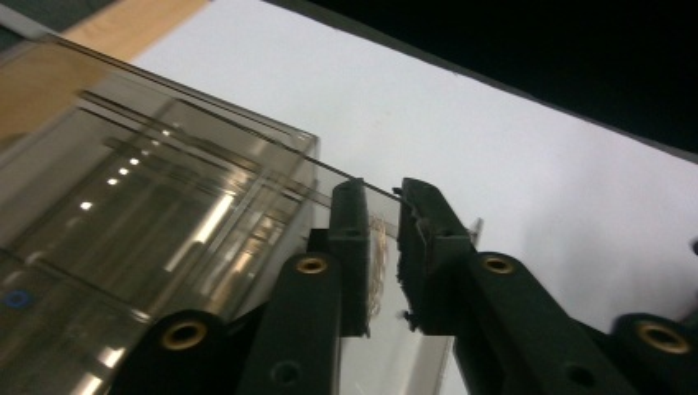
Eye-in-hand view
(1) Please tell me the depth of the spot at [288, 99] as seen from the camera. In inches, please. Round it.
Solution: Depth: 12 in.
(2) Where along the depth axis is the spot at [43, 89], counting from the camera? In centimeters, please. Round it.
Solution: The camera is 16 cm from the spot at [43, 89].
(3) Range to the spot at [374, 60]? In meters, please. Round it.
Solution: That's 0.34 m.
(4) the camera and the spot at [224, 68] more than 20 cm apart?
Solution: yep
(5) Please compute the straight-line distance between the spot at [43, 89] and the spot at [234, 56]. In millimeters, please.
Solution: 182 mm
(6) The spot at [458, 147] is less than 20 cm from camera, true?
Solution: nope
